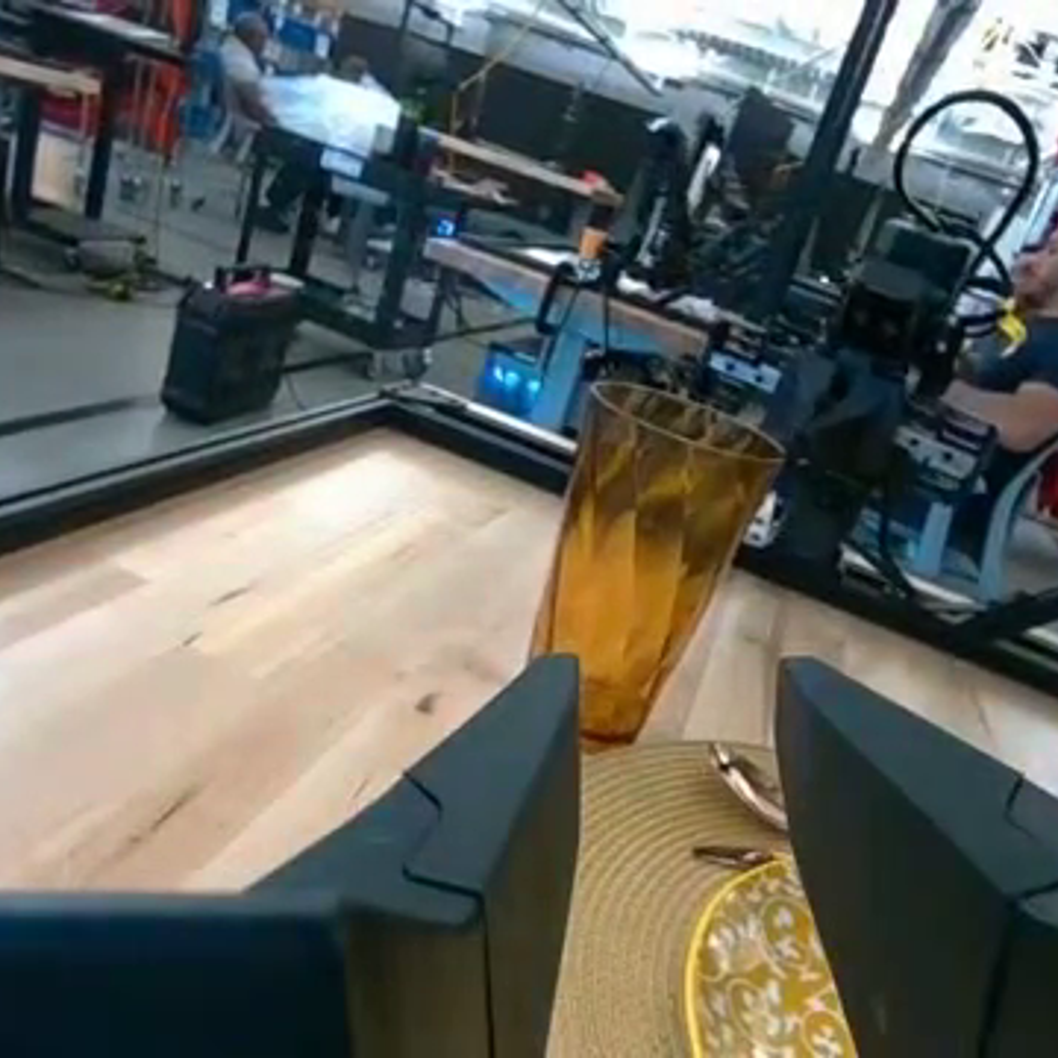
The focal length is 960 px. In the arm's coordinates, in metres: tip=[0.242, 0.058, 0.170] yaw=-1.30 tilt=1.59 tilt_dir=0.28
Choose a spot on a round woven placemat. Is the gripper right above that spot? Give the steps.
Round woven placemat: pixel (659, 809)
Where the gripper would land: below the picture
Offset right in the picture ≈ 0.081 m
Offset up in the picture ≈ 0.261 m
Picture right, in the arm's axes = (cos(yaw), sin(yaw)) = (cos(-1.30), sin(-1.30)) = (0.267, -0.964)
Picture up, in the arm's axes = (-sin(yaw), cos(yaw)) = (0.964, 0.267)
Move = offset right × picture right + offset up × picture up = 0.081 × (0.267, -0.964) + 0.261 × (0.964, 0.267) = (0.273, -0.008) m
New position = tip + move = (0.242, 0.058) + (0.273, -0.008) = (0.515, 0.050) m
Length of the move = √(0.273² + (-0.008)²) = 0.273 m
Lined up (within 0.02 m)? 0.273 ≥ 0.02, so no
